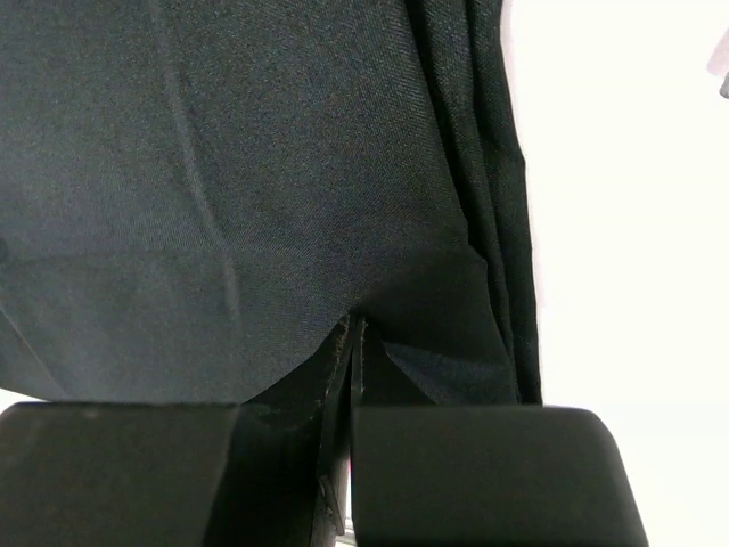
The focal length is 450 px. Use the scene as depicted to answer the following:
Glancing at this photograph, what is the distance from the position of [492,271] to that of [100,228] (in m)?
0.137

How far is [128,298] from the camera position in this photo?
18.0 cm

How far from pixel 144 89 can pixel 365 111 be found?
64mm

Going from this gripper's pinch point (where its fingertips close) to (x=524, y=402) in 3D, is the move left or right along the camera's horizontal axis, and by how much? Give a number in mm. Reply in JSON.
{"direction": "right", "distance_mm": 54}

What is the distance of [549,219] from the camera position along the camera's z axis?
0.347ft

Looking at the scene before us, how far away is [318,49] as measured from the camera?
9.9 centimetres

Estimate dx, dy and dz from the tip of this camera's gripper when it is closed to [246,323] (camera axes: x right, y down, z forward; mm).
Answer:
(-41, 0, 14)

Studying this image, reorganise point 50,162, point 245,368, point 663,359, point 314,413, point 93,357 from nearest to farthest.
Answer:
1. point 314,413
2. point 663,359
3. point 50,162
4. point 245,368
5. point 93,357

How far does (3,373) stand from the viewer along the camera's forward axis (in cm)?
26.2

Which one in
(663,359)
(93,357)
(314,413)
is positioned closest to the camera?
(314,413)

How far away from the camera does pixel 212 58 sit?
10.9cm

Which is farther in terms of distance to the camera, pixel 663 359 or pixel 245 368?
pixel 245 368

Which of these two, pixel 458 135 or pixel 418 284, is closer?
pixel 458 135

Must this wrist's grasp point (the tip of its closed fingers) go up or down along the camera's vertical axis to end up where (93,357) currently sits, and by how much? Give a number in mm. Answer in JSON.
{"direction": "down", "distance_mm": 24}

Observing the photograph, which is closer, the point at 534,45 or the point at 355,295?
the point at 534,45

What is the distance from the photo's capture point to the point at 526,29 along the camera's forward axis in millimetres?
84

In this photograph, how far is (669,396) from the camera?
126 millimetres

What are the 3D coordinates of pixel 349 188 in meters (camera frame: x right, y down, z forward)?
(-0.007, -0.021, 0.115)

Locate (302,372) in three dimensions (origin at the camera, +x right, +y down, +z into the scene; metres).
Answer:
(-0.016, 0.022, 0.096)

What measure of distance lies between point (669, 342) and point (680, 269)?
0.023 meters

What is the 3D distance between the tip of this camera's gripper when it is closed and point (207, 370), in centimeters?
8.1

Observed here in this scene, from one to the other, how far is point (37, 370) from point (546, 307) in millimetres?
266

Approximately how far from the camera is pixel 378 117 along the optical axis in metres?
0.103

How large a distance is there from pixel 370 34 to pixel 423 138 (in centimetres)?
2.4

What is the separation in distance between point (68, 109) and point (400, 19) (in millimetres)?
107

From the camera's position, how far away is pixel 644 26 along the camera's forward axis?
0.077 meters

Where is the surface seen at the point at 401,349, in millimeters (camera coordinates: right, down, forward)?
(8, 25, 141)
